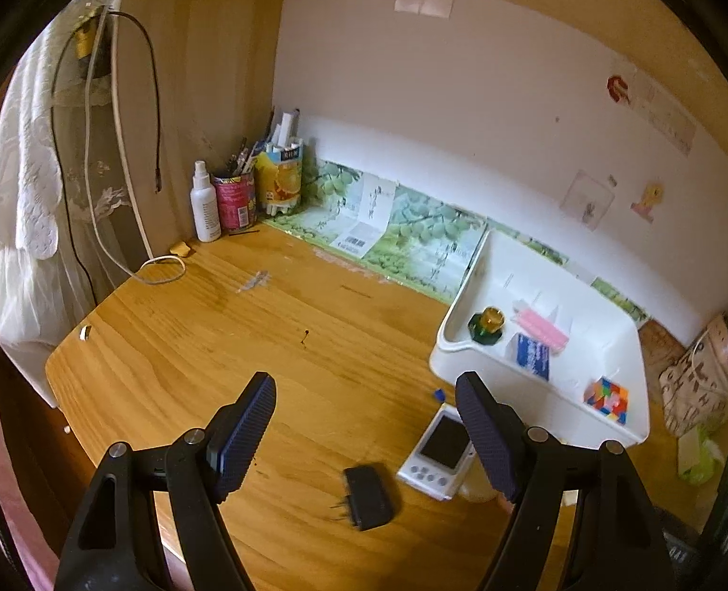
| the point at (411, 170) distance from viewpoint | 420 millimeters |
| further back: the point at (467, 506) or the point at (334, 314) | the point at (334, 314) |
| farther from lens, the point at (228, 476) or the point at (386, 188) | the point at (386, 188) |
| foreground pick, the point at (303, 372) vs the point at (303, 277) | the point at (303, 372) |
